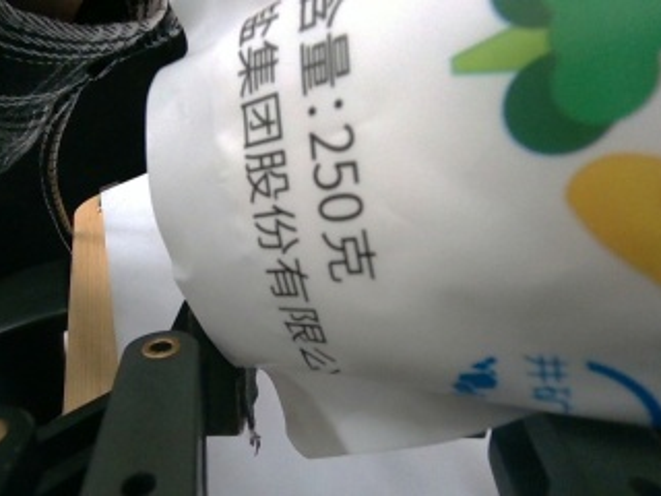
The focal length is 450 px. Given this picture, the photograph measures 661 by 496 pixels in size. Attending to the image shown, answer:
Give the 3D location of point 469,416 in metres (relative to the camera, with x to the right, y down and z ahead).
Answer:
(0.020, 0.025, 0.068)

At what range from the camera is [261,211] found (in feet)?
0.195

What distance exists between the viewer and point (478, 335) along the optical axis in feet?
0.181

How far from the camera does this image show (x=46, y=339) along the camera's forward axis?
12.83 inches

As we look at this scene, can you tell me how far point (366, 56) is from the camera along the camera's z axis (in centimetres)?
5.0

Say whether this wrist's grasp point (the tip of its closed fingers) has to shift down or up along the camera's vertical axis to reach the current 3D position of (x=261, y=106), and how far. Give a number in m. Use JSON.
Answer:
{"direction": "up", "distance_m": 0.025}

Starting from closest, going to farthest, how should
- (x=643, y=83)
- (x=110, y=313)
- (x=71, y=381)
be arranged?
1. (x=643, y=83)
2. (x=71, y=381)
3. (x=110, y=313)

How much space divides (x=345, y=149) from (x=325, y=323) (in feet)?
0.079

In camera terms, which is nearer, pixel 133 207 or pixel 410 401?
pixel 410 401

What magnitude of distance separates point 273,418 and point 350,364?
5.01 inches

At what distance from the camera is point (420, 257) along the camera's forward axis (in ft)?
0.172

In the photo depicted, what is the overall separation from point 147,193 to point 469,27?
14.28 inches

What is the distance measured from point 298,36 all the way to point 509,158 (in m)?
0.028

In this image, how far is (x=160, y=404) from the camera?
0.061 metres

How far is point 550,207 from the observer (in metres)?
0.046

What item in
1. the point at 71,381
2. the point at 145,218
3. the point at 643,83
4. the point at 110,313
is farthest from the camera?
the point at 145,218

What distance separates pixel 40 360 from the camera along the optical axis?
13.09 inches

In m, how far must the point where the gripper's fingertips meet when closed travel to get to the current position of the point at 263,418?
0.095

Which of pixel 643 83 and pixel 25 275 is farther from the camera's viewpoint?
pixel 25 275

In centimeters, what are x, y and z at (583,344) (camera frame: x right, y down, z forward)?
(2.7, 1.0, 5.2)

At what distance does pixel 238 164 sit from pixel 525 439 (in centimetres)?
5.6

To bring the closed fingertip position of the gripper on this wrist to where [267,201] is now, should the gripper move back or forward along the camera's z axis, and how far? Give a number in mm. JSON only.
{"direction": "back", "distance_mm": 54}

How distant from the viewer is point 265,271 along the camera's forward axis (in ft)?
0.206

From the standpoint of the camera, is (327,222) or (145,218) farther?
(145,218)

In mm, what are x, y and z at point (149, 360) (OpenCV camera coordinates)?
(-29, 18, 69)

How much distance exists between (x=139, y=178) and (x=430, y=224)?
391mm

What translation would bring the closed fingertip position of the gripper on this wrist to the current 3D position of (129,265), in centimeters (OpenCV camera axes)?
(-13.3, 0.5, 17.8)
